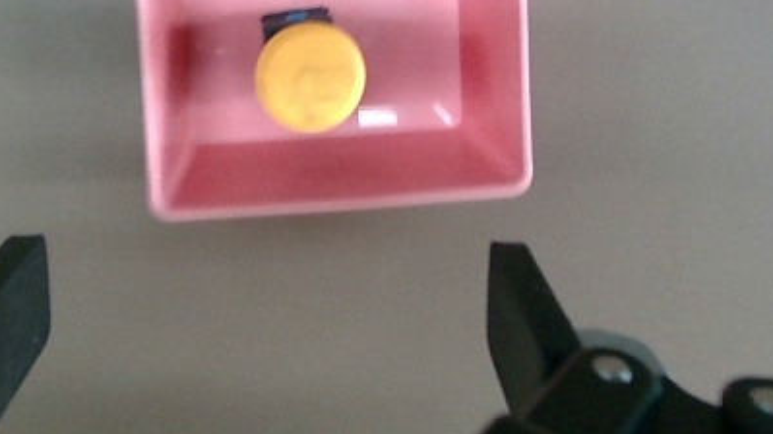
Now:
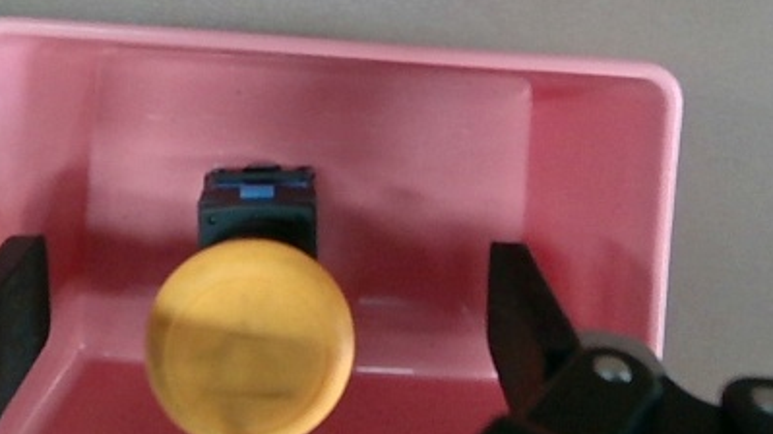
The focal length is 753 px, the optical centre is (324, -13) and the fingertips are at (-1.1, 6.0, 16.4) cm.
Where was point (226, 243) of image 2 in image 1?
[290, 27]
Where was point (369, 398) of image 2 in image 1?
[373, 138]
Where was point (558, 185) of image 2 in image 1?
out of view
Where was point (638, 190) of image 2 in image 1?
out of view
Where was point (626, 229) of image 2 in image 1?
[506, 8]
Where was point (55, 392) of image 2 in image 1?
[187, 158]
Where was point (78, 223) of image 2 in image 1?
[184, 59]
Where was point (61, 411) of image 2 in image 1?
[193, 166]
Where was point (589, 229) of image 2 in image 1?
[491, 18]
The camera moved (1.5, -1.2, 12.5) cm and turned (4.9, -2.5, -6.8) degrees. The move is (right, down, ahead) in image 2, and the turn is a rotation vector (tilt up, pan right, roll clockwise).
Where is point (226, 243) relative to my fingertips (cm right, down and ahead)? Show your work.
In image 1: (290, 27)
Lens distortion: small
Corrected for the turn = (290, 27) rotated by (-4.9, 2.5, 6.8) degrees = (314, 89)
Parallax in y = 89 − 243 = -154 px
Pixels from centre = 89 − (-13) = 102 px
Depth = (focal length × move down − pixels from centre × move ahead) ÷ parallax = (753 × (-1.2) − 102 × 12.5) ÷ (-154) = (-903.6 − 1275) ÷ (-154) = -2178.6 ÷ (-154) = 14.1 cm
Right of the camera = (x − centre x) × depth ÷ focal length = (226 − 324) × 14.1 ÷ 753 = -1.8 cm
Down from the camera = (y − centre y) × depth ÷ focal length = (243 − (-13)) × 14.1 ÷ 753 = 4.8 cm
Offset = (right, down, depth) − fingertips = (-1.8, 4.8, 14.1) − (-1.1, 6.0, 16.4) = (-0.7, -1.2, -2.3) cm
Is that point where the fingertips would close? maybe
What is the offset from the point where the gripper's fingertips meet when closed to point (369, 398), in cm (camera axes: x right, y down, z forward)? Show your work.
In image 1: (373, 138)
Lens distortion: small
Corrected for the turn = (373, 138) rotated by (-4.9, 2.5, 6.8) degrees = (385, 214)
Parallax in y = 214 − 398 = -184 px
Pixels from centre = 214 − (-13) = 227 px
Depth = (focal length × move down − pixels from centre × move ahead) ÷ parallax = (753 × (-1.2) − 227 × 12.5) ÷ (-184) = (-903.6 − 2837.5) ÷ (-184) = -3741.1 ÷ (-184) = 20.3 cm
Right of the camera = (x − centre x) × depth ÷ focal length = (369 − 324) × 20.3 ÷ 753 = 1.2 cm
Down from the camera = (y − centre y) × depth ÷ focal length = (398 − (-13)) × 20.3 ÷ 753 = 11.1 cm
Offset = (right, down, depth) − fingertips = (1.2, 11.1, 20.3) − (-1.1, 6.0, 16.4) = (2.3, 5.1, 3.9) cm
Is that point where the fingertips would close? no
